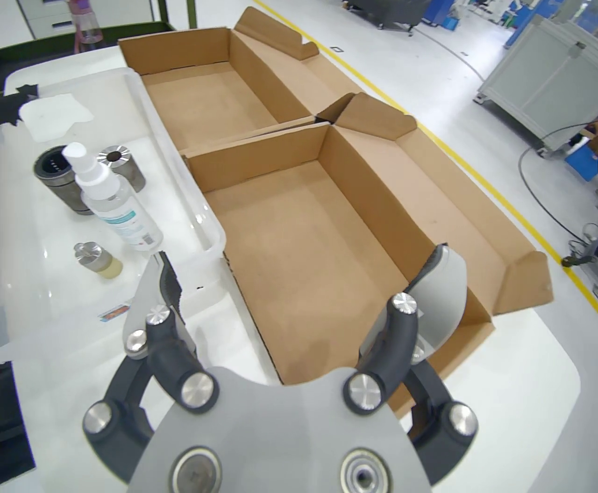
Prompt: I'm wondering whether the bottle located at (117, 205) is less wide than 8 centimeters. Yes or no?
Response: yes

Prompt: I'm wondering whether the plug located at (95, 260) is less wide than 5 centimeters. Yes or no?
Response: yes

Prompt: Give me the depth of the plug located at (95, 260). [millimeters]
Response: 213 millimeters

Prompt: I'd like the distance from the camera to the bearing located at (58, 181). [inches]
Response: 8.7 inches

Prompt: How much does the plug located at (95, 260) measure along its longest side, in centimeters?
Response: 5.4 centimeters

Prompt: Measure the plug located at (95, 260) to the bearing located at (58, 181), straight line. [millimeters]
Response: 97 millimeters

